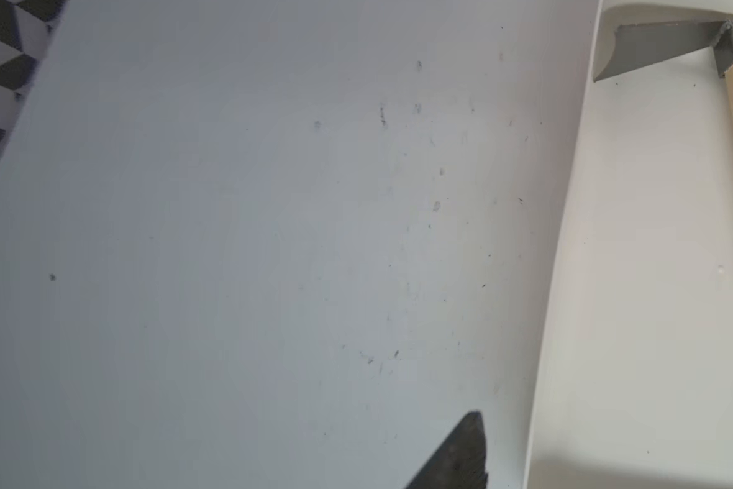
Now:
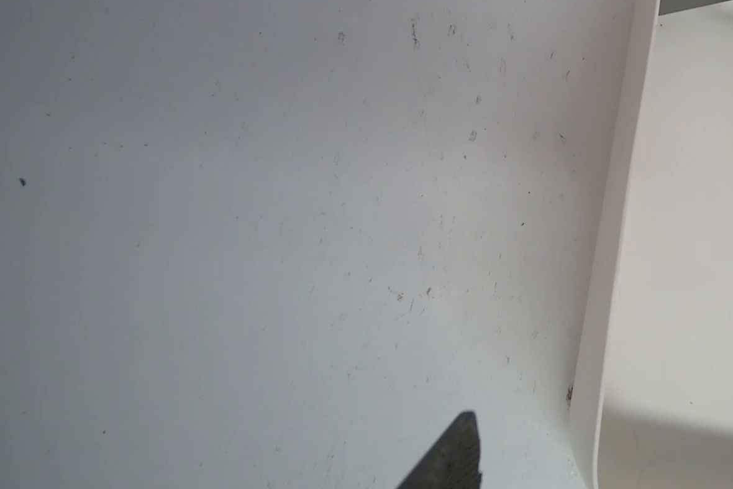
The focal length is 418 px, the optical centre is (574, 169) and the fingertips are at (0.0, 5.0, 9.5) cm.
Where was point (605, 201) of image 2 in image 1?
[559, 260]
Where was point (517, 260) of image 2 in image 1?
[478, 320]
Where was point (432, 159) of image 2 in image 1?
[398, 232]
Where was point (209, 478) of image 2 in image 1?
out of view
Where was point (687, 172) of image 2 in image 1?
[641, 226]
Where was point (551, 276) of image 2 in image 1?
[510, 333]
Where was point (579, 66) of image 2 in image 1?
[536, 131]
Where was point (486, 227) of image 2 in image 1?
[449, 291]
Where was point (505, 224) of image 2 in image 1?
[467, 287]
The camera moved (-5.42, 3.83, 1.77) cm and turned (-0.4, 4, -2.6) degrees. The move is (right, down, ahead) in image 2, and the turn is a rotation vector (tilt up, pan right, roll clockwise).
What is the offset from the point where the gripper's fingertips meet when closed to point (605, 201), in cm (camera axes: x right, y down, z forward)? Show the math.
Same point in image 1: (559, 260)
Lens distortion: small
With the camera's turn undone = (559, 260) rotated by (0.4, -4, 2.6) degrees = (526, 256)
Parallax in x = 526 − 605 = -79 px
Pixels from centre = 526 − 574 = -48 px
Depth = (focal length × move right − pixels from centre × move ahead) ÷ parallax = (418 × (-5.42) − (-48) × 1.77) ÷ (-79) = (-2265.56 − (-84.96)) ÷ (-79) = -2180.6 ÷ (-79) = 27.6 cm
Right of the camera = (x − centre x) × depth ÷ focal length = (605 − 574) × 27.6 ÷ 418 = 2.0 cm
Down from the camera = (y − centre y) × depth ÷ focal length = (201 − 169) × 27.6 ÷ 418 = 2.1 cm
From the fingertips = (right, down, depth) − fingertips = (2.0, 2.1, 27.6) − (0.0, 5.0, 9.5) = (2.0, -2.9, 18.1) cm
Is that point where the fingertips would close? no
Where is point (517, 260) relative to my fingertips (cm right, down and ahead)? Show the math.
Same point in image 1: (478, 320)
Lens distortion: small
With the camera's turn undone = (478, 320) rotated by (0.4, -4, 2.6) degrees = (440, 314)
Parallax in x = 440 − 517 = -77 px
Pixels from centre = 440 − 574 = -134 px
Depth = (focal length × move right − pixels from centre × move ahead) ÷ parallax = (418 × (-5.42) − (-134) × 1.77) ÷ (-77) = (-2265.56 − (-237.18)) ÷ (-77) = -2028.38 ÷ (-77) = 26.3 cm
Right of the camera ≈ -3.7 cm
Down from the camera ≈ 5.4 cm
From the fingertips = (right, down, depth) − fingertips = (-3.7, 5.4, 26.3) − (0.0, 5.0, 9.5) = (-3.7, 0.4, 16.8) cm
Is that point where the fingertips would close? no
